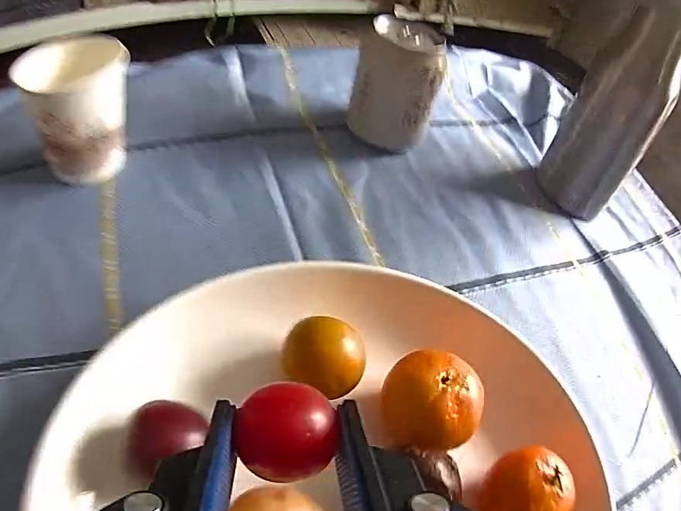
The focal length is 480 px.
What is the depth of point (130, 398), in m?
0.195
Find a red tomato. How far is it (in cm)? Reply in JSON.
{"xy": [284, 426], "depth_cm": 10.9}
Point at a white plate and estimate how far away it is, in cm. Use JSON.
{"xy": [211, 342], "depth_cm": 21.7}
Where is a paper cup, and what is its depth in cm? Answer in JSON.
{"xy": [95, 153], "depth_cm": 28.2}
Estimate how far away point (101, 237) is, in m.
0.274
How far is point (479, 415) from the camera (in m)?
0.192
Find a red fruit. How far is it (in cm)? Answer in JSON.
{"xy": [164, 429], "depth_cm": 16.9}
